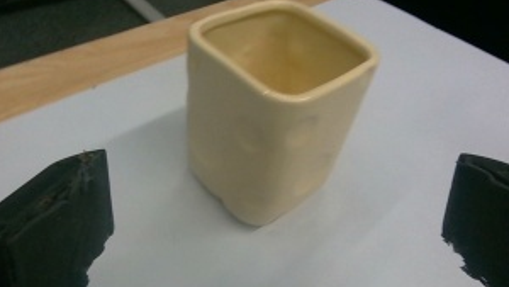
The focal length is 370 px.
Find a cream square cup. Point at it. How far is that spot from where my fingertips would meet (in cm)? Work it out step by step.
Where the fingertips would meet: pixel (275, 179), depth ≈ 11.4 cm
Cream square cup: pixel (280, 67), depth ≈ 24.9 cm
Forward = object depth - fingertip depth = 24.9 - 11.4 = 13.5 cm
Right of the fingertips ≈ 1.5 cm
Down from the fingertips ≈ -6.7 cm
Straight-line distance = √(forward² + right² + down²) = √(13.5² + 1.5² + (-6.7)²) = 15.1 cm
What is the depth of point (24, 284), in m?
0.061
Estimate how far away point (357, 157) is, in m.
0.295
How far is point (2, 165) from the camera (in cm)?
25.0
